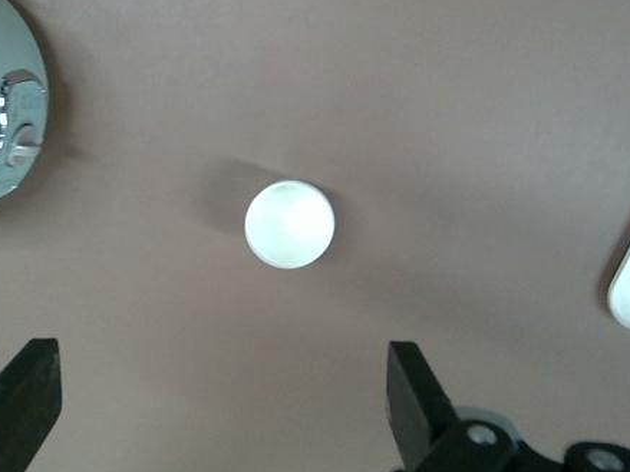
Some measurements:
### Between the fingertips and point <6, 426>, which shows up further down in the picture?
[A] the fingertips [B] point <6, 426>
[B] point <6, 426>

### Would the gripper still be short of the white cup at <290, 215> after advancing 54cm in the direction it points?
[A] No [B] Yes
[A] No

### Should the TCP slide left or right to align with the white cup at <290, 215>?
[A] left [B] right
[B] right

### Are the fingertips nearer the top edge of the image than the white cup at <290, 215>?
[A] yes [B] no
[B] no

